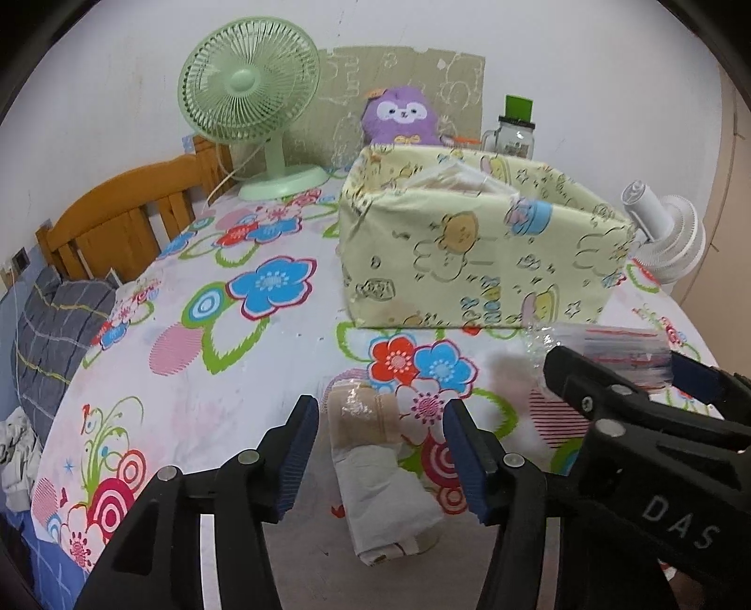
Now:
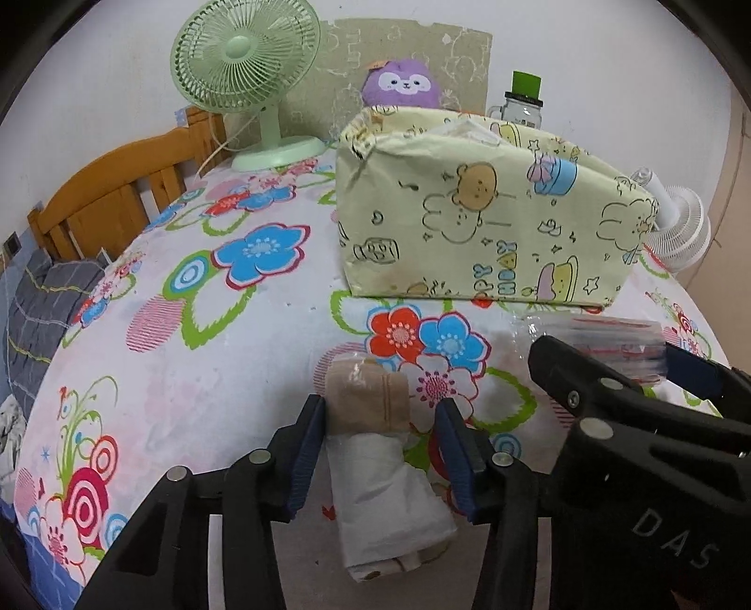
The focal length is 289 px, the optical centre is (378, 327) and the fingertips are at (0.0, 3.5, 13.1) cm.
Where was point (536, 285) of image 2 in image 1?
[520, 313]
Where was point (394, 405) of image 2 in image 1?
[386, 423]
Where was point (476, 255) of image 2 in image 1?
[462, 291]
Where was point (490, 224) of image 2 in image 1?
[474, 263]
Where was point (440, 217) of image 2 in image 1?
[430, 260]
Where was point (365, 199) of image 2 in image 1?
[364, 247]
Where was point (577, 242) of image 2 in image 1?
[556, 273]
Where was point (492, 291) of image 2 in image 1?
[479, 320]
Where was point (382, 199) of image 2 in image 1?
[378, 247]
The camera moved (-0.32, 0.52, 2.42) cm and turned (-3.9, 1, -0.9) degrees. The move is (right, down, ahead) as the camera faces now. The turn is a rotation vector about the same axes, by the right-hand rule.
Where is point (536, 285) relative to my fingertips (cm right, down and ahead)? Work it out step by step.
Match in image 1: (520, 313)
Lens distortion: too large to triangulate
Estimated depth ≈ 15.8 cm
Right of the camera ≈ 9.8 cm
Down from the camera ≈ -2.6 cm
Offset = (right, down, depth) − fingertips = (9.8, -2.6, 15.8) − (0.0, 3.5, 13.1) = (9.8, -6.1, 2.7) cm
Would closing now pinch that exact spot? no
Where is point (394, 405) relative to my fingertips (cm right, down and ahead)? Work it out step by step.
Match in image 1: (386, 423)
Lens distortion: too large to triangulate
Estimated depth ≈ 11.0 cm
Right of the camera = (x − centre x) × depth / focal length = (394 − 378) × 11.0 / 289 = 0.6 cm
Down from the camera = (y − centre y) × depth / focal length = (405 − 327) × 11.0 / 289 = 3.0 cm
Offset = (right, down, depth) − fingertips = (0.6, 3.0, 11.0) − (0.0, 3.5, 13.1) = (0.6, -0.5, -2.1) cm
Would closing now pinch that exact spot? yes
